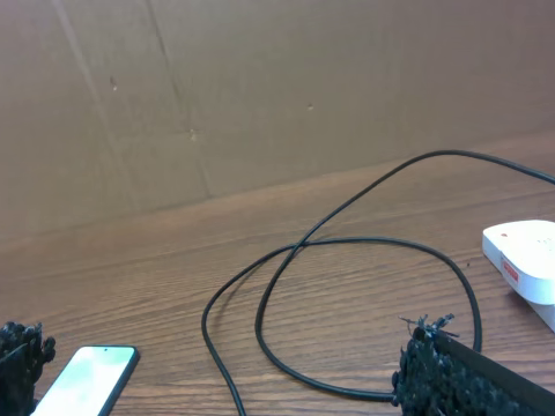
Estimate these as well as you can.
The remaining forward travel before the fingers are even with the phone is 16.0 cm.
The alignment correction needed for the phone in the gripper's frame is 13.0 cm left and 22.0 cm down.
